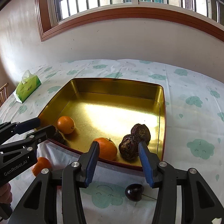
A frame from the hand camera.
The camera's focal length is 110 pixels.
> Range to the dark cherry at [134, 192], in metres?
~0.107m
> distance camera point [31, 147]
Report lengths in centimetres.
~8.6cm
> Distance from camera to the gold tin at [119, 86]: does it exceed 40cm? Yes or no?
No
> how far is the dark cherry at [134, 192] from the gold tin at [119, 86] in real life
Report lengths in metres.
~0.220m
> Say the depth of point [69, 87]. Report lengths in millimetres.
~267mm
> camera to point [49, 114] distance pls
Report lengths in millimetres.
~218mm
